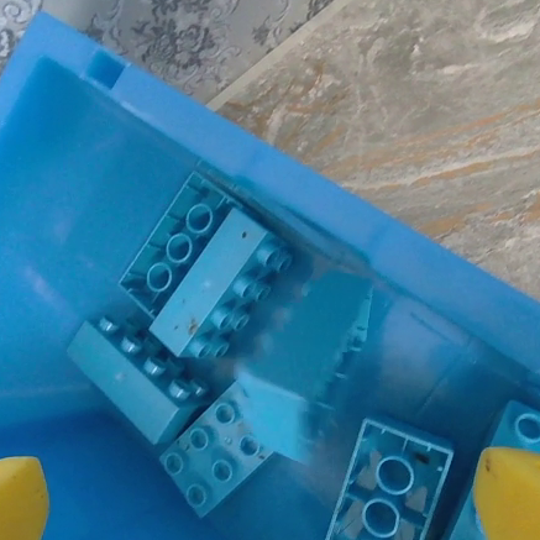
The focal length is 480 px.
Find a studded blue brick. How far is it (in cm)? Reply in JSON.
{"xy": [397, 472], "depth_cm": 17.1}
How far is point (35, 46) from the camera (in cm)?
13.9
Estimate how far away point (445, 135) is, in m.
0.202
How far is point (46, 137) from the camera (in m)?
0.153
